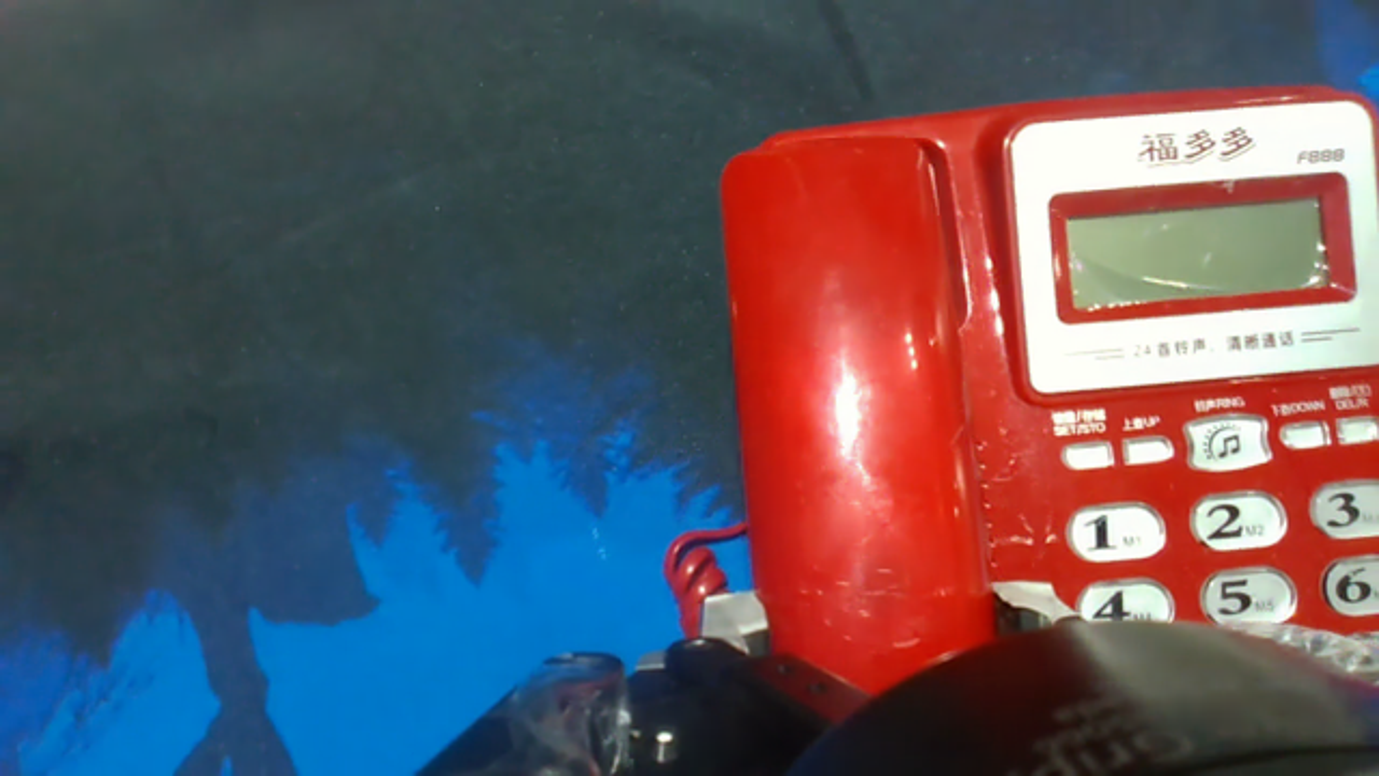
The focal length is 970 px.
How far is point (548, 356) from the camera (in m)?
0.296
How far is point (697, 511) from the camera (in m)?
0.284
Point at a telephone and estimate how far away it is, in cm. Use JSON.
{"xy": [1056, 283], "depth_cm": 24.4}
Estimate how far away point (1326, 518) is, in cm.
24.1
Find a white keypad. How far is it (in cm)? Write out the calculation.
Pixel: (1117, 529)
Edges: (1069, 533), (1164, 533)
Size in pixels = 1164 − 1069 = 95 px
Real size ≈ 2.3 cm
Depth = focal length × real size / size in pixels = 970 × 2.3 / 95 = 23.5 cm
